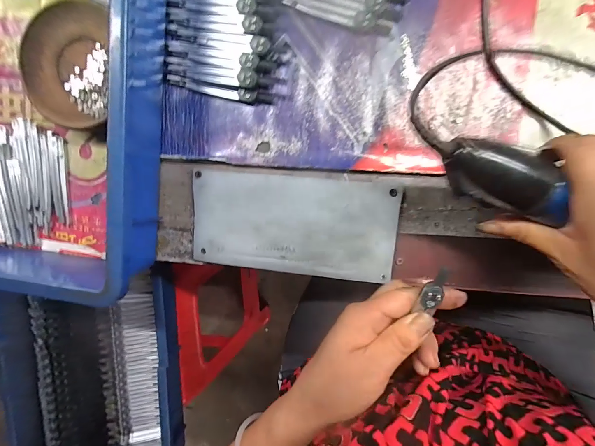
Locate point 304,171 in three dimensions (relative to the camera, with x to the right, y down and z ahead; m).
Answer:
(0.007, -0.051, 0.290)

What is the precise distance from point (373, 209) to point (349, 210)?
2.3 centimetres

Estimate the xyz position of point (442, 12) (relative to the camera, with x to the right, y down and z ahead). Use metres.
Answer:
(0.127, -0.185, 0.258)

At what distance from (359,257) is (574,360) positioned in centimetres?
31.6

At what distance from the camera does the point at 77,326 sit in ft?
1.590

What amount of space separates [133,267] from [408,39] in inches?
12.47

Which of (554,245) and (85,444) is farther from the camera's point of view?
(85,444)

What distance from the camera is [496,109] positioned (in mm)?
260

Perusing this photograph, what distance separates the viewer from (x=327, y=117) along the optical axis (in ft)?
0.918

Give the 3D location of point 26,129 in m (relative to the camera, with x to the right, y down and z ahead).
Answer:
(-0.276, -0.095, 0.301)

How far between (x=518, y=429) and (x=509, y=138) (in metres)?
0.225

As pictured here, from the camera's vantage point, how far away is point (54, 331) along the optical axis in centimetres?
46.2

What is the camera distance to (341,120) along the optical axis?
0.915 ft

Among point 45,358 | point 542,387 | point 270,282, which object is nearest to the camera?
point 542,387

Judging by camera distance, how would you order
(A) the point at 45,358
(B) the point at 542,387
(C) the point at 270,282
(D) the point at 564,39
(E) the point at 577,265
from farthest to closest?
(C) the point at 270,282 → (A) the point at 45,358 → (B) the point at 542,387 → (D) the point at 564,39 → (E) the point at 577,265

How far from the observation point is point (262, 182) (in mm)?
286

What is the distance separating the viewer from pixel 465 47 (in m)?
0.256

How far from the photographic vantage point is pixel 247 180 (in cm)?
28.8

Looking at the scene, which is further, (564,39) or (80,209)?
(80,209)

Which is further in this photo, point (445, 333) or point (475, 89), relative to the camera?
point (445, 333)

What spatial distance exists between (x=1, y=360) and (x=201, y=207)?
470 mm

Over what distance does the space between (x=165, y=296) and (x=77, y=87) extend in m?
0.291

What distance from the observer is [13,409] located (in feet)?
1.636
